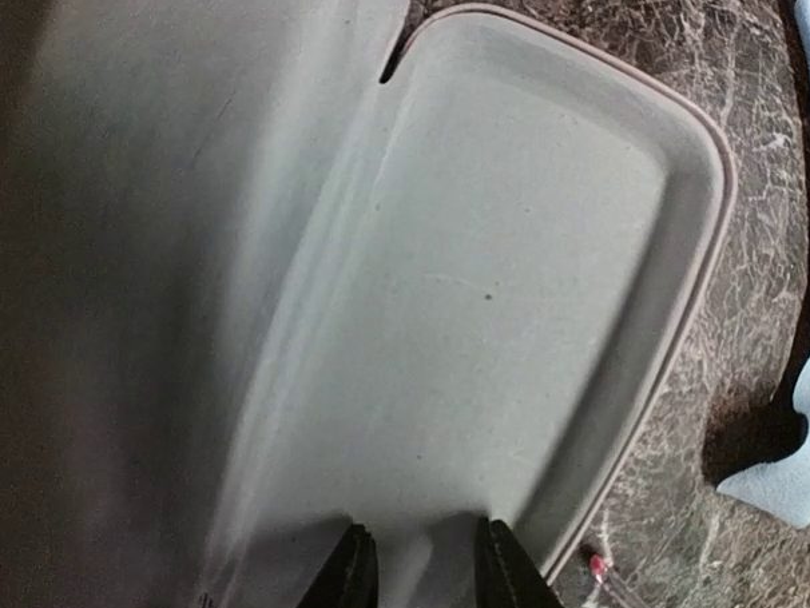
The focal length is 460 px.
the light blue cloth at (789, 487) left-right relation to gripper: right
